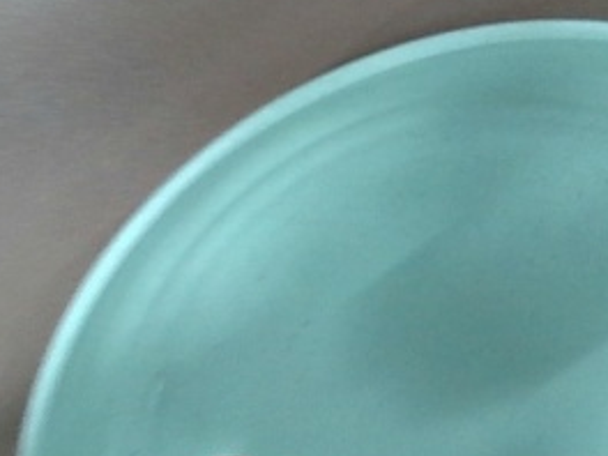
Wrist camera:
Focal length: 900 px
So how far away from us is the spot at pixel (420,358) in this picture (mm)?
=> 193 millimetres
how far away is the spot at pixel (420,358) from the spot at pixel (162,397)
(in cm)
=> 5.5 centimetres
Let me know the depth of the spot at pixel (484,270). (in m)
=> 0.189 metres
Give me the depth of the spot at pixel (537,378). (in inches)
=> 7.7 inches
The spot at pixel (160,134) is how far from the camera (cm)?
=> 18.1 centimetres
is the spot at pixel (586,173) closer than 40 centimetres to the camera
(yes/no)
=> yes
